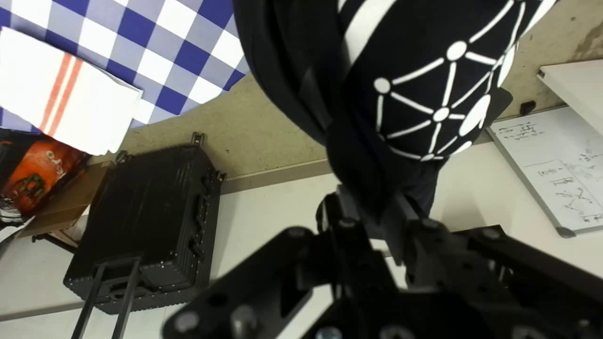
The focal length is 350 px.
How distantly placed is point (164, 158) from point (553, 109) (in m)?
1.66

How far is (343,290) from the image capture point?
0.10m

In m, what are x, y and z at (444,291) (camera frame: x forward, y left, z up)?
(0.100, -0.041, -0.035)

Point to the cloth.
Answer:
(301, 61)

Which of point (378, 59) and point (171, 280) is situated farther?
point (171, 280)

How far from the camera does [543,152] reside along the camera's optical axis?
134.7 cm

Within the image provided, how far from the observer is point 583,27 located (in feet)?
4.23

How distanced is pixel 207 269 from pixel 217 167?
0.49 meters

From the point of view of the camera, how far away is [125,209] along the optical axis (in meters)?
1.25

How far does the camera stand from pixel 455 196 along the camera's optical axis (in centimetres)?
131.2

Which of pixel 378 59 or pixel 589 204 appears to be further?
pixel 589 204

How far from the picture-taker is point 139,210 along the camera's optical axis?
1227 mm

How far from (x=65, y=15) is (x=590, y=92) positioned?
158.0 centimetres

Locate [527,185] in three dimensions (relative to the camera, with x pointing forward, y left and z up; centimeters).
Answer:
(127.7, -83.2, -5.5)

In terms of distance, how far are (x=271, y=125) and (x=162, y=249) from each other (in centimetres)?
64.2

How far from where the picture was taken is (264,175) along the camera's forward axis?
159.5 cm

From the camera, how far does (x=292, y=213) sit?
1409mm

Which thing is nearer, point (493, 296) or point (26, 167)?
point (493, 296)
